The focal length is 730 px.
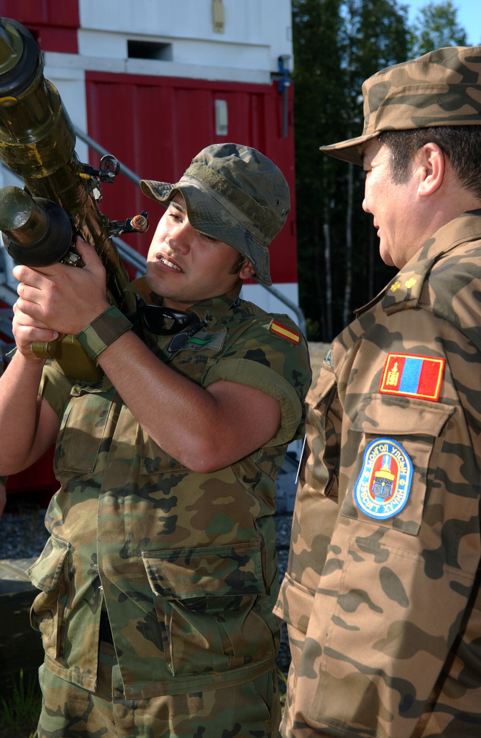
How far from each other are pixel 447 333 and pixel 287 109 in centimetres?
658

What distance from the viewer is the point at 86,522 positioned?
1.82m

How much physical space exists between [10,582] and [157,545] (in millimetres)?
1566

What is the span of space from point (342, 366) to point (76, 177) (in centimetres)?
81

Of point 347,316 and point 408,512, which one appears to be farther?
point 347,316

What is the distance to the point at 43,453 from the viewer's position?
6.92ft

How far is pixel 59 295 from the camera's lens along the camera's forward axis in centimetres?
164

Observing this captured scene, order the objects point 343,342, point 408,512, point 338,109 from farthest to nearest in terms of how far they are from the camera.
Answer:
point 338,109 → point 343,342 → point 408,512

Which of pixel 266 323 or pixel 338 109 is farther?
pixel 338 109

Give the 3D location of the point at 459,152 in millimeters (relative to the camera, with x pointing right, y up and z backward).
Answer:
(387, 381, -1290)

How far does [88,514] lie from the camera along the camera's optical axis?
1.82m

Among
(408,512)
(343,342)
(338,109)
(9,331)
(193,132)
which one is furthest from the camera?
(338,109)

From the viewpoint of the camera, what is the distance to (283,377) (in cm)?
182

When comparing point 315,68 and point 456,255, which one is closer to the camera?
point 456,255

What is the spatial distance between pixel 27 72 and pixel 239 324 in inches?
33.8

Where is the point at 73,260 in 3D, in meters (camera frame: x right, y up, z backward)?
(-0.39, 0.26, -1.73)

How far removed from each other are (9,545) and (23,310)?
3.77 metres

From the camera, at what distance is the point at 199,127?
23.2 feet

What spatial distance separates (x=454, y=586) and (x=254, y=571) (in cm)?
80

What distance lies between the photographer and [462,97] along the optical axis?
1.30 metres

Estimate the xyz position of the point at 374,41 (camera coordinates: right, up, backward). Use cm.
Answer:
(447, 1092, -2441)

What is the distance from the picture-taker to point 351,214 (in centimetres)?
2347

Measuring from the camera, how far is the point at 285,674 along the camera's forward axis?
3.32m
